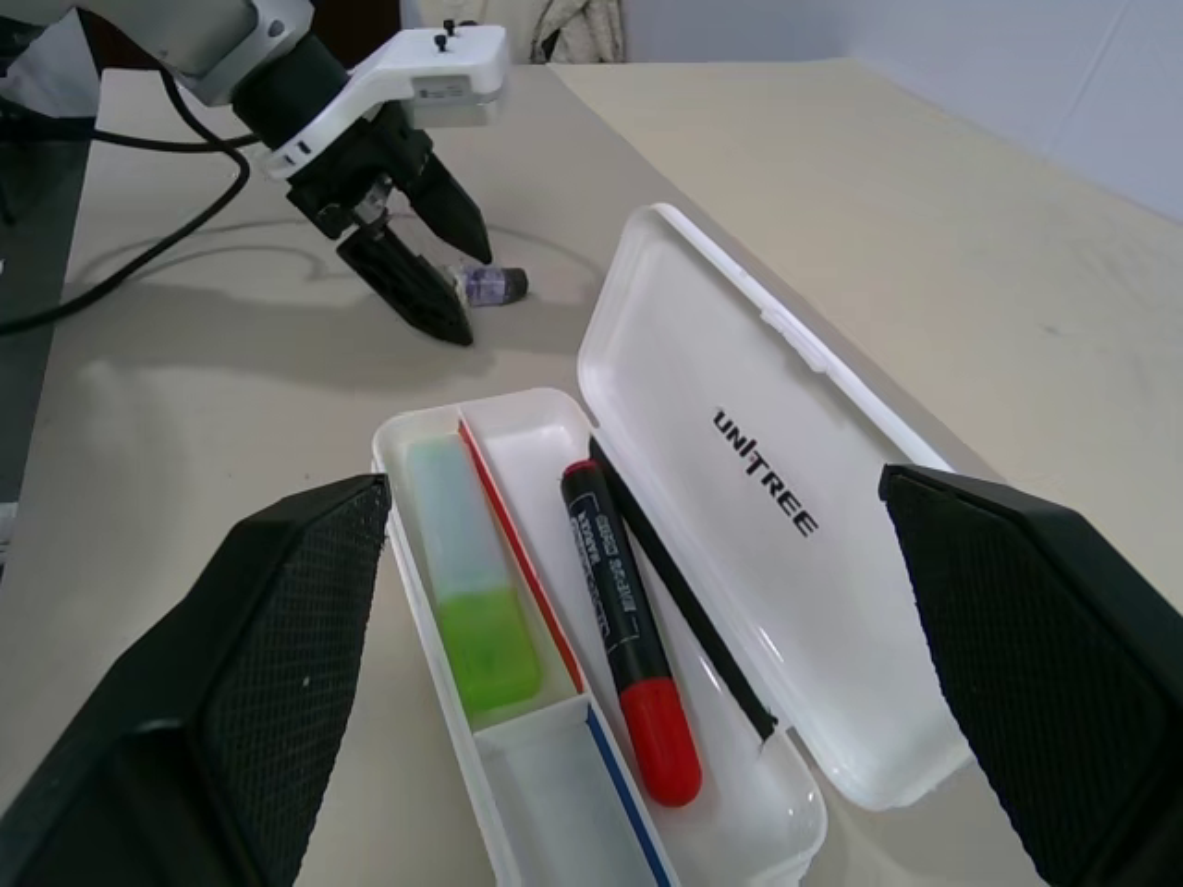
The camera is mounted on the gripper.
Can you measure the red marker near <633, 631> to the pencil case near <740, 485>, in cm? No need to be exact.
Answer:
6 cm
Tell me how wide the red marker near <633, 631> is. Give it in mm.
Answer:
17 mm
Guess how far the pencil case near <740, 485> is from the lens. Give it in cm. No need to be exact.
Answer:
25 cm
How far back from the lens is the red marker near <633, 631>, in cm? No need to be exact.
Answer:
24 cm
